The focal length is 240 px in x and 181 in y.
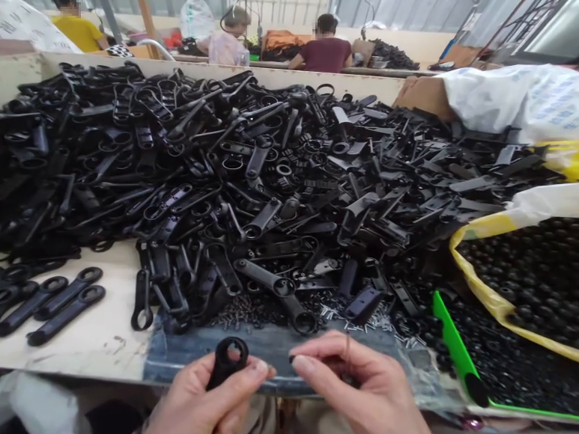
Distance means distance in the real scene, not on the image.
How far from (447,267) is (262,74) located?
0.560m

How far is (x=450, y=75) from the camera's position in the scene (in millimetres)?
493

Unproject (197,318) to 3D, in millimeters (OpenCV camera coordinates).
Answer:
(-124, 173, 315)

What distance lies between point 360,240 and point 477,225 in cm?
15.8

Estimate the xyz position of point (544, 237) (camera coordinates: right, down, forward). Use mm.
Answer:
(385, 37, 430)

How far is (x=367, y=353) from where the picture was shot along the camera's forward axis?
9.40 inches

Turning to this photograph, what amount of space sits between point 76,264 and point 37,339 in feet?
0.436

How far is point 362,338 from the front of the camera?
0.352 m

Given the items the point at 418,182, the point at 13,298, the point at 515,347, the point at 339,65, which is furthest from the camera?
the point at 339,65

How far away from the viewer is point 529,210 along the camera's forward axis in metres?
0.354

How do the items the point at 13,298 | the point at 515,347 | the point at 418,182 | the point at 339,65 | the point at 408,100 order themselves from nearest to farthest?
the point at 13,298
the point at 515,347
the point at 418,182
the point at 408,100
the point at 339,65

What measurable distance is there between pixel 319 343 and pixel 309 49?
7.807ft

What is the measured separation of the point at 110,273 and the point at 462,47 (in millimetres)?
3434

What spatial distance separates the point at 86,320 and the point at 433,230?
0.504m

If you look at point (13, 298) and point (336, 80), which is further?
point (336, 80)

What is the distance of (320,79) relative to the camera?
0.447m

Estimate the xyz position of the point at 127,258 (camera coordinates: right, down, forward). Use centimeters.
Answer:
(-27.6, 9.1, 37.8)

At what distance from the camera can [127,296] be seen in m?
0.332

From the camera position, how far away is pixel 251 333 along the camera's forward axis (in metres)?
0.326

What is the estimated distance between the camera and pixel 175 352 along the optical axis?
293 mm

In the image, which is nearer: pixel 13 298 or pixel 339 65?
pixel 13 298

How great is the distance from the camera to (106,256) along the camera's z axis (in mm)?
371
